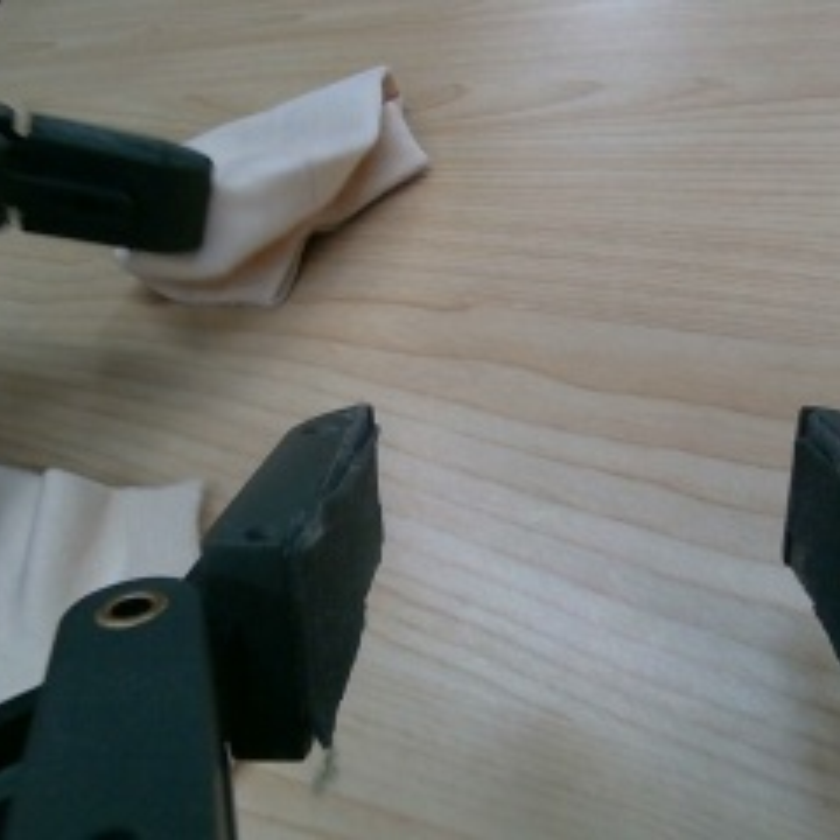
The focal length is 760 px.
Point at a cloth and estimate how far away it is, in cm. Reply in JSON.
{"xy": [316, 155], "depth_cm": 21.1}
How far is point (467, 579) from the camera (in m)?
0.15
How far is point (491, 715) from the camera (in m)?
0.13
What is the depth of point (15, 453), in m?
0.21
